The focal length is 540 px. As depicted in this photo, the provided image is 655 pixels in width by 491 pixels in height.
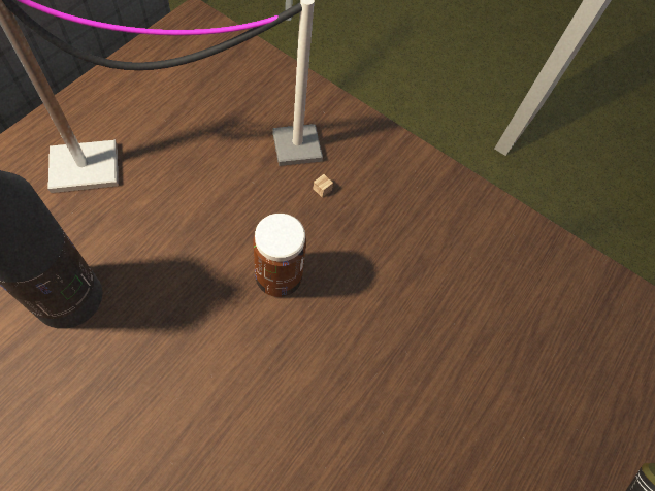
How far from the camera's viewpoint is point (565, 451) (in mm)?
698

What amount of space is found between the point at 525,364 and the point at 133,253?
1.868 ft

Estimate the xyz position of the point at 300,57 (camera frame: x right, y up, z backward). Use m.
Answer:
(-0.035, 0.243, -0.698)

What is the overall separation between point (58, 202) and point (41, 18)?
1.080 feet

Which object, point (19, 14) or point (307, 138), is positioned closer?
point (19, 14)

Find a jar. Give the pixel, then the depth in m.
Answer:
(279, 254), 0.645 m

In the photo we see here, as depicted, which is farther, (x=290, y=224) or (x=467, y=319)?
(x=467, y=319)

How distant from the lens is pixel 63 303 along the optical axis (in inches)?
25.59

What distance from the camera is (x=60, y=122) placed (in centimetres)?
71.6

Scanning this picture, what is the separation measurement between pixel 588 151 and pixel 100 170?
1.915 meters

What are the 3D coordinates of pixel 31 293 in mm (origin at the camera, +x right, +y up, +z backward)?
(-329, -53, -602)

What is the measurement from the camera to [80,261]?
2.145ft

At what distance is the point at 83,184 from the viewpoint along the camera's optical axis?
2.604ft

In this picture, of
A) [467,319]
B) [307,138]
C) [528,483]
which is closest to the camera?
[528,483]

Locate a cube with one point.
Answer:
(323, 186)

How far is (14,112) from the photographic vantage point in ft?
3.111

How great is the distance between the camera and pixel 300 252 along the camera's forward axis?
668 millimetres

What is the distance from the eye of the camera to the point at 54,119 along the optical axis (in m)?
0.709

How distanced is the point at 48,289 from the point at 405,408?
1.496 feet
